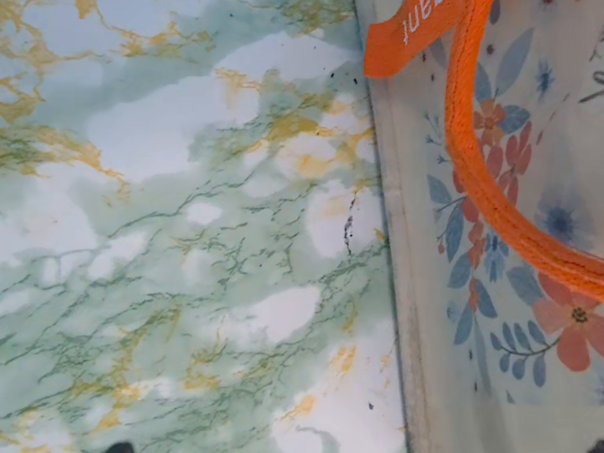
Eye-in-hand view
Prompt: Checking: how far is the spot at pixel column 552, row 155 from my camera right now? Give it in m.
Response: 0.211 m

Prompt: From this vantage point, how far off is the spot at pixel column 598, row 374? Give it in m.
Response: 0.205 m

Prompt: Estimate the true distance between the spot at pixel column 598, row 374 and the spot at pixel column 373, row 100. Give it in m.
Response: 0.202 m

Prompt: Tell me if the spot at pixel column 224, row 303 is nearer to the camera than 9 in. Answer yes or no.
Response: no

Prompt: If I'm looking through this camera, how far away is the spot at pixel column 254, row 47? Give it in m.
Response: 0.321 m

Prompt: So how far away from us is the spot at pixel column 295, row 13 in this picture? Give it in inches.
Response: 13.3 in

